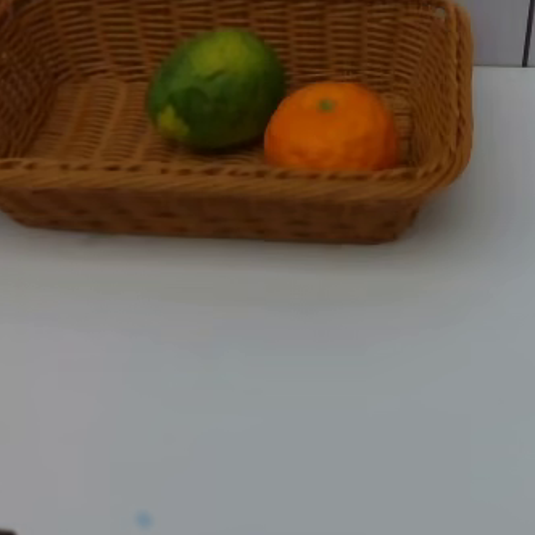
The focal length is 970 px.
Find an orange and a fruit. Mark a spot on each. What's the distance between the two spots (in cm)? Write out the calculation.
Orange: at (331, 126), depth ≈ 52.3 cm
Fruit: at (218, 87), depth ≈ 55.4 cm
Difference across the image ≈ 7.1 cm
Depth difference = 55.4 - 52.3 = 3.1 cm
Total distance = √(difference across the image² + depth difference²) = √(7.1² + 3.1²) = 7.7 cm
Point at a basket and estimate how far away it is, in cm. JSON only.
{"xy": [199, 203], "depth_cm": 52.2}
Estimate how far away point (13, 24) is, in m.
0.62
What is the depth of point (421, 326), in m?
0.51
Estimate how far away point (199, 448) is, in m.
0.46
